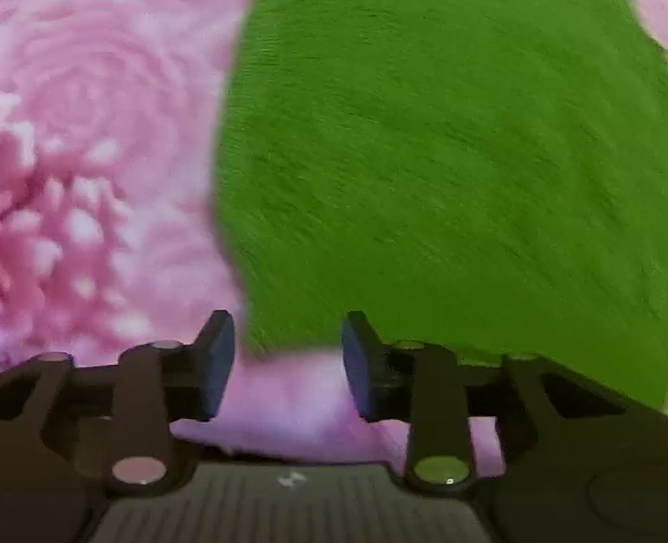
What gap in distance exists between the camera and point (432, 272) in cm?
27.6

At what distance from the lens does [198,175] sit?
0.844 ft

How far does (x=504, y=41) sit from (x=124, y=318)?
1.030 feet

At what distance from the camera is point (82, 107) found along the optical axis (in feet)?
0.791

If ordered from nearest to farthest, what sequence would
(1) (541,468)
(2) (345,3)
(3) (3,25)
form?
(1) (541,468) < (3) (3,25) < (2) (345,3)

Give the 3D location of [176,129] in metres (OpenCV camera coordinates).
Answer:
(-0.084, -0.075, 0.258)

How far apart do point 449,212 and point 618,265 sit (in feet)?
0.481

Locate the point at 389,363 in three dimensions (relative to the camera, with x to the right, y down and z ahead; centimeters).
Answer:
(1.2, 2.0, 10.9)

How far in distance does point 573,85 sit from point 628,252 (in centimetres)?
13.6

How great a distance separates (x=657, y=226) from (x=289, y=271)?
0.997 feet

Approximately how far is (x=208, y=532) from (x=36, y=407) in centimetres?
3.9

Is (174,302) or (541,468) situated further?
(174,302)

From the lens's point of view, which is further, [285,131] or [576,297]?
[576,297]

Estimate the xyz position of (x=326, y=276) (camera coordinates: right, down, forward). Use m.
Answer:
(-0.004, 0.003, 0.256)

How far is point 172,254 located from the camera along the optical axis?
245 millimetres

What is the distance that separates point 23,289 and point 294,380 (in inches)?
5.54

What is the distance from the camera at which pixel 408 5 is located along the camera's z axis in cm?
31.6

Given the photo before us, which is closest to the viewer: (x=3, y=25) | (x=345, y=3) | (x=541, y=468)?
(x=541, y=468)

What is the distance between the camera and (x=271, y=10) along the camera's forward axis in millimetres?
282

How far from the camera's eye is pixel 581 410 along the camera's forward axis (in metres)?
0.083

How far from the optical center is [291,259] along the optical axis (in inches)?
9.91

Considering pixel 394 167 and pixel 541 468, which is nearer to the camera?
pixel 541 468

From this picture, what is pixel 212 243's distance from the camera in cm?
25.3
